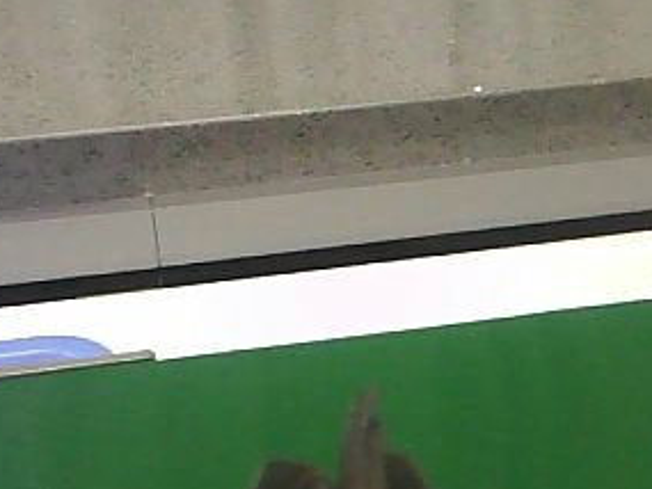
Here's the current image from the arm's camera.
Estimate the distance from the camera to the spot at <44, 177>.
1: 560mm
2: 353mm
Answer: 1: 560mm
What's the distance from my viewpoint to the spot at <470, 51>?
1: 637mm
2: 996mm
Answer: 1: 637mm
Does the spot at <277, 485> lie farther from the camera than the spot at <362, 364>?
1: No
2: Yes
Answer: 1: No
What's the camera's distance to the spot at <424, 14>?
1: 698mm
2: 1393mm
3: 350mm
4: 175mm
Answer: 1: 698mm
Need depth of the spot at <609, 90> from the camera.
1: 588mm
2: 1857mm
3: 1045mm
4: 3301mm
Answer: 1: 588mm
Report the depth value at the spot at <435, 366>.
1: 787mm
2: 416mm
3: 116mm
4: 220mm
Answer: 2: 416mm
